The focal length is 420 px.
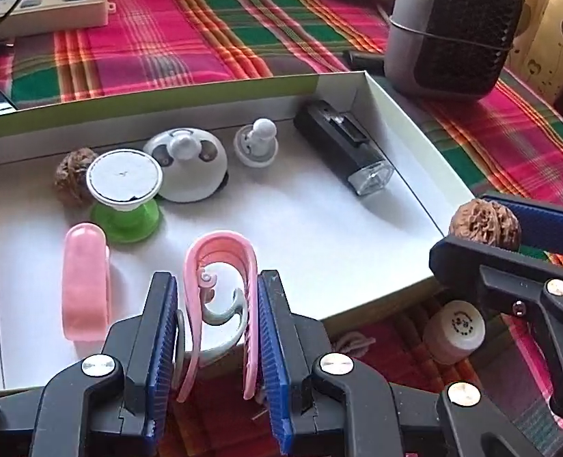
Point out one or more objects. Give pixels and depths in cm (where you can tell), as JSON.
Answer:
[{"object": "green-based spool", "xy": [124, 194], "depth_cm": 16.9}, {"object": "white cord", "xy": [352, 341]}, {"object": "black flashlight", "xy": [341, 156], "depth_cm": 23.9}, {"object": "pink clip", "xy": [222, 300], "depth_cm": 12.4}, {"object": "white round case", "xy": [186, 163], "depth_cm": 20.6}, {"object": "small white knob", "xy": [257, 145], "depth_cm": 22.5}]

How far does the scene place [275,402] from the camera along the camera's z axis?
84mm

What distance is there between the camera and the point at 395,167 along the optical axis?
0.870ft

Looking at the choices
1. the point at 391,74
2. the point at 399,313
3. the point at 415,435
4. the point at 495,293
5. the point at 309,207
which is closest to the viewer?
the point at 415,435

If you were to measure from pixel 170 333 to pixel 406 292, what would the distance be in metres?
0.110

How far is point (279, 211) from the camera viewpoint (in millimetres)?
223

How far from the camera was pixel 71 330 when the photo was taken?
5.56 inches

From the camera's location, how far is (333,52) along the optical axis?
1.171 feet

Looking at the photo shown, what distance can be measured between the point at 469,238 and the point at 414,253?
0.091 metres

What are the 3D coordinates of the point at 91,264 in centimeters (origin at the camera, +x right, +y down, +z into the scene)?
(-7.4, 1.6, 15.3)

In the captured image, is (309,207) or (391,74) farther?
(391,74)

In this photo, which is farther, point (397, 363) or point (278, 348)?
point (397, 363)

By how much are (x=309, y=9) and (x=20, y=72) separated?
0.305 metres

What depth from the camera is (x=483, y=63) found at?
30.4 centimetres

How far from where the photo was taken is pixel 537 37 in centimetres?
74.5

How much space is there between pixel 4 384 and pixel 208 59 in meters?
0.267

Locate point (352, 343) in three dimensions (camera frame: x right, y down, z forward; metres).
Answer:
(0.032, 0.050, 0.178)

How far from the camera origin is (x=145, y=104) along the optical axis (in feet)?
0.700
